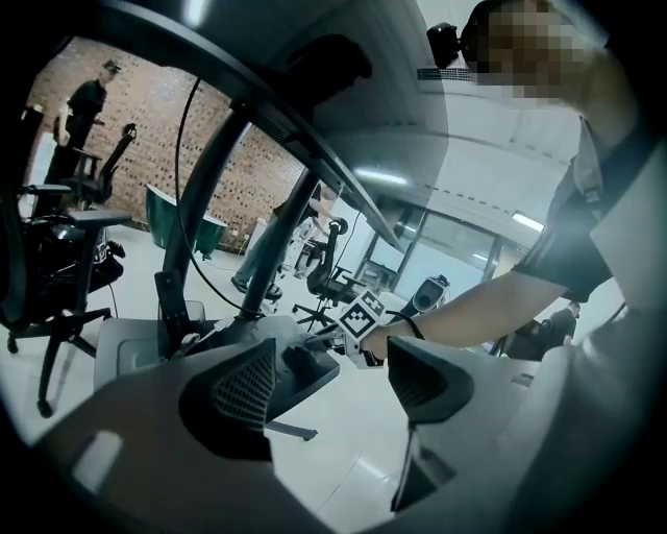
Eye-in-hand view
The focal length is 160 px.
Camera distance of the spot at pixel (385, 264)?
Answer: 348.9 cm
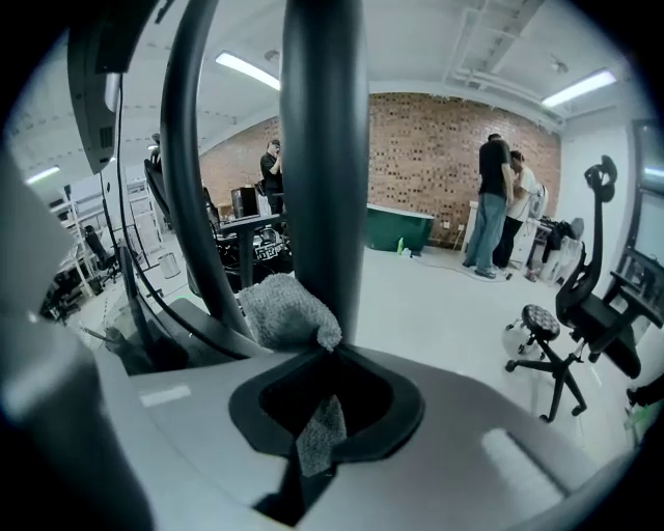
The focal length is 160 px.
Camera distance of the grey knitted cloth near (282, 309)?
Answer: 9.2 cm
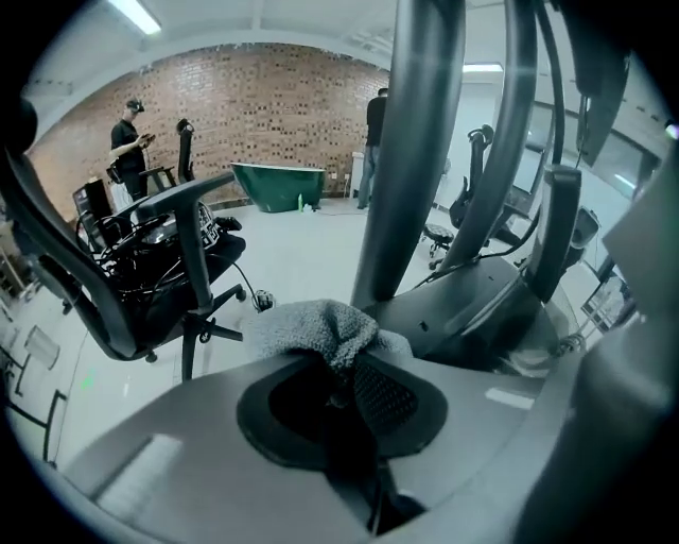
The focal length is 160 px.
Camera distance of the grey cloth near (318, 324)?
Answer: 10.0 cm
